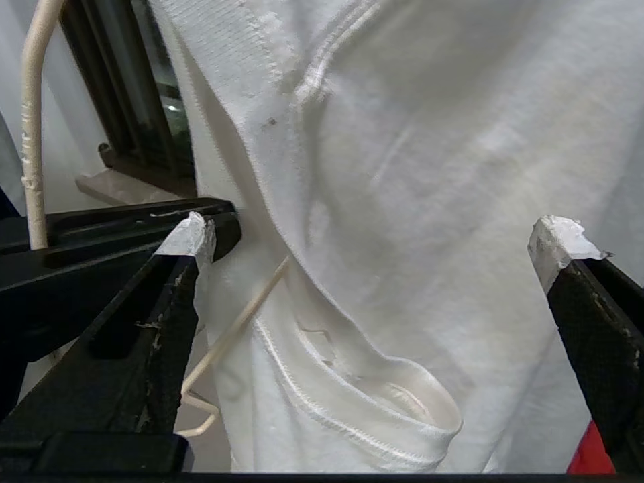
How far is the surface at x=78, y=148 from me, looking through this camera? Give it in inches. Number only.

48.8

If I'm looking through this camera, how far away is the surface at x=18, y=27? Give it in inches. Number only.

41.1

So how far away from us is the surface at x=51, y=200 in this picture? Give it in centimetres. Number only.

125.5

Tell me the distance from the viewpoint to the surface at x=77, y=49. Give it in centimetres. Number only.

109.4

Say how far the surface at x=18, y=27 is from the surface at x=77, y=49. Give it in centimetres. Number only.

12.3

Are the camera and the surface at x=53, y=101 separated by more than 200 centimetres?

No

